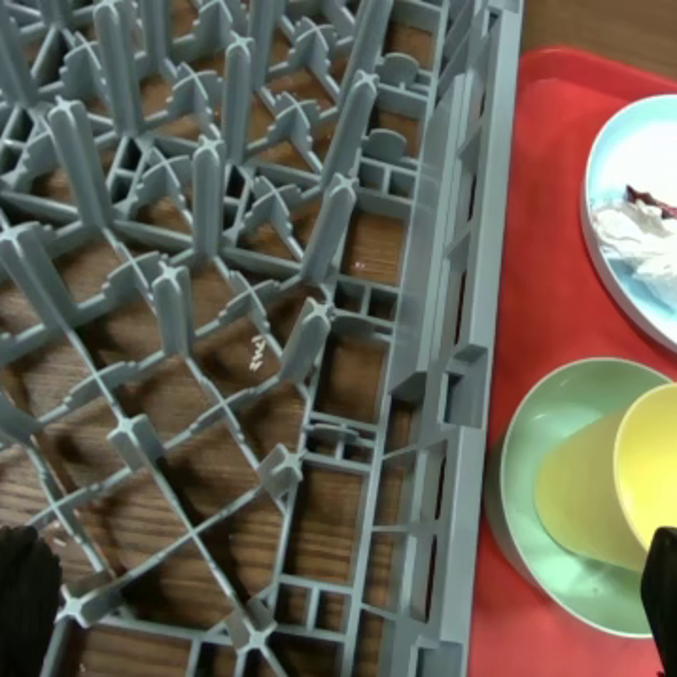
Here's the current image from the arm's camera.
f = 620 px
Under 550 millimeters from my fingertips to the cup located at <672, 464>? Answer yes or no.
Yes.

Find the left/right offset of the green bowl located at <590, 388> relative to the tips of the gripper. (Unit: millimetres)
Right by 119 millimeters.

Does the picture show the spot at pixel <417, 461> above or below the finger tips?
Above.

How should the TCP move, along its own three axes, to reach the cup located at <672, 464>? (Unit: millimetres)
Right by 143 millimeters, down by 96 millimeters and forward by 150 millimeters.

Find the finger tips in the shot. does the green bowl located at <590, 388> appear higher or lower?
Higher.

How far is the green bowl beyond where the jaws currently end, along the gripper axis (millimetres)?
About 191 millimeters.

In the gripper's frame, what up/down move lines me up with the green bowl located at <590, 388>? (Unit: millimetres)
Down by 81 millimeters.

